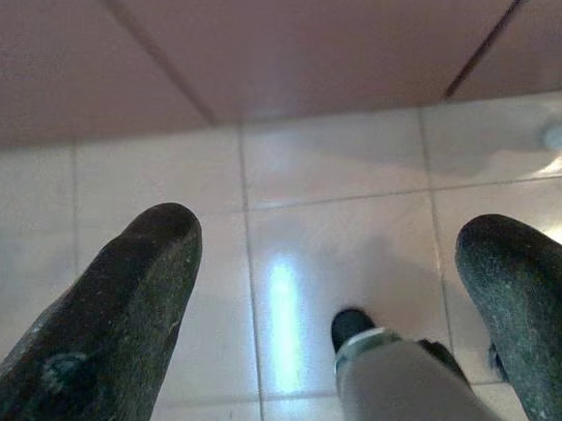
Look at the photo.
I want to know how far point (509,362) is from the camera. Answer in inches. -> The depth is 3.2 inches.
How far from the camera would you say point (309,372) is? Answer in inches. -> That's 25.4 inches.
Depth to point (451,148), please. Answer in inches. -> About 25.4 inches.
Out of point (129,27) and point (83,220), which is closer in? -> Point (129,27) is closer to the camera.
What's the distance between point (309,372) and point (509,362)? Answer in inches. -> I'd say 23.8 inches.
